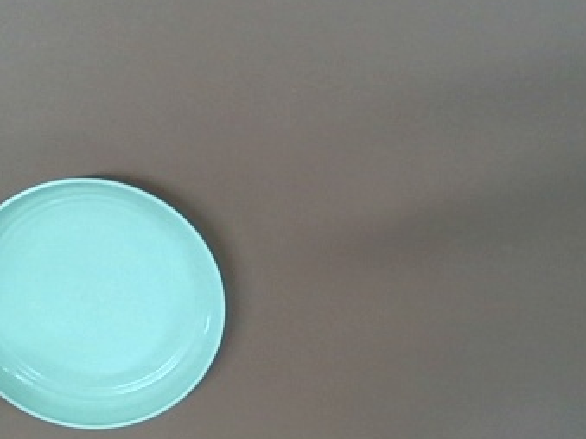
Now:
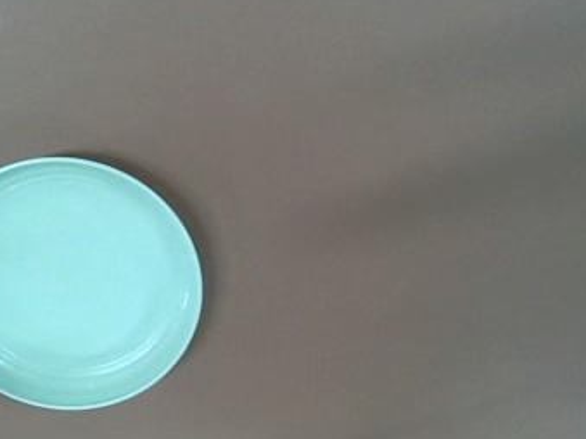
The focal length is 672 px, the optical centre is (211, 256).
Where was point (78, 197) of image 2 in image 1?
[108, 218]
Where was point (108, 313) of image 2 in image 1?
[129, 334]
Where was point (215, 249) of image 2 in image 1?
[239, 276]
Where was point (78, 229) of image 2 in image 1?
[106, 249]
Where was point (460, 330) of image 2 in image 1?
[477, 369]
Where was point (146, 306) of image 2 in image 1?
[167, 329]
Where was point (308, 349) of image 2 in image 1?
[325, 380]
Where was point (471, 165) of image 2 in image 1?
[495, 205]
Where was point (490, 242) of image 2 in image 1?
[511, 283]
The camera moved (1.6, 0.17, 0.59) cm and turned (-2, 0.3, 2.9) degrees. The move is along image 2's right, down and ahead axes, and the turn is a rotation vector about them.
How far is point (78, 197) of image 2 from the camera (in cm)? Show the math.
Match in image 1: (108, 218)
Lens distortion: small
Without the rotation = (108, 218) rotated by (2, -0.3, -2.9) degrees = (102, 200)
Parallax in x = 102 - 78 = 24 px
Pixels from centre = 102 - 211 = -109 px
Depth = (focal length * move right - pixels from centre * move ahead) / parallax = (672 * 1.6 - (-109) * 0.59) / 24 = (1075.2 - (-64.31)) / 24 = 1139.51 / 24 = 47.5 cm
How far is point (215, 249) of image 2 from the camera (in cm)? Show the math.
Match in image 1: (239, 276)
Lens distortion: small
Without the rotation = (239, 276) rotated by (2, -0.3, -2.9) degrees = (236, 251)
Parallax in x = 236 - 215 = 21 px
Pixels from centre = 236 - 211 = 25 px
Depth = (focal length * move right - pixels from centre * move ahead) / parallax = (672 * 1.6 - 25 * 0.59) / 21 = (1075.2 - 14.75) / 21 = 1060.45 / 21 = 50.5 cm
